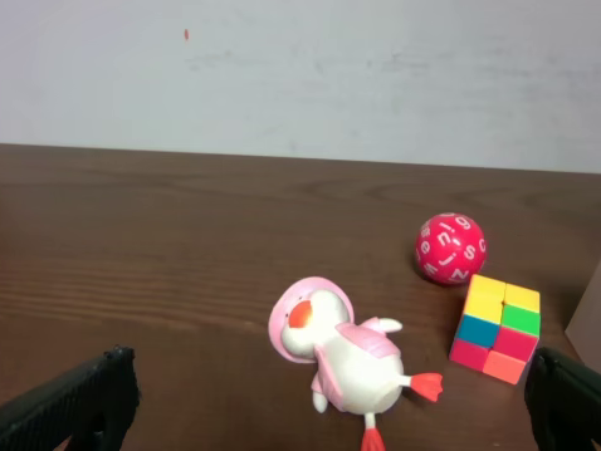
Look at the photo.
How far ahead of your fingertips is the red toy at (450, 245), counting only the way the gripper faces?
23.2 centimeters

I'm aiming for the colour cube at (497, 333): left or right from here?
Right

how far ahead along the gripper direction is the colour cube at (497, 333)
14.3 centimeters

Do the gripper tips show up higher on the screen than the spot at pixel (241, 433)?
Yes

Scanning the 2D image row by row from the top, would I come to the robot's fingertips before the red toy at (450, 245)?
No

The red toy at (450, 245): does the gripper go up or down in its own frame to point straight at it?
Down

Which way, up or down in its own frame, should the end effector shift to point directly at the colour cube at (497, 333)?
Down

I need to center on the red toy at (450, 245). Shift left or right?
Right

